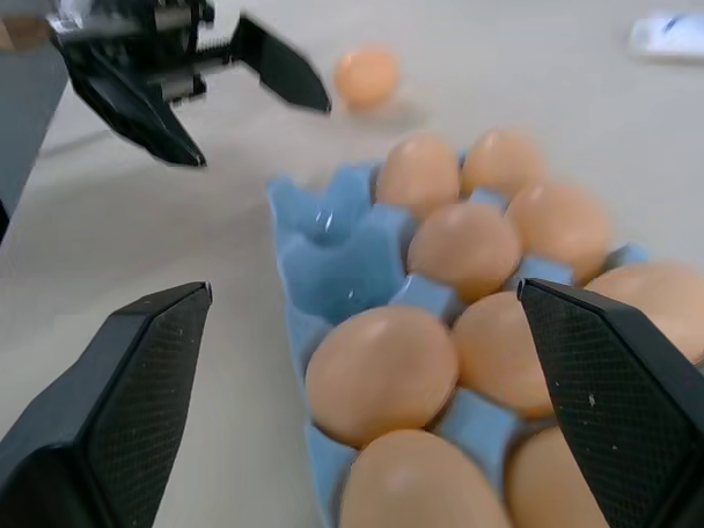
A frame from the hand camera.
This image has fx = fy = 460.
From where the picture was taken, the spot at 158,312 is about 3.0 in away.
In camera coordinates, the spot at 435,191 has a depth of 8.5 in.
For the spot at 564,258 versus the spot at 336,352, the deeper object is the spot at 564,258.
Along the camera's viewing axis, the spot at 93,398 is 2.3 in out.
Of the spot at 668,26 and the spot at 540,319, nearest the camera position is the spot at 540,319.
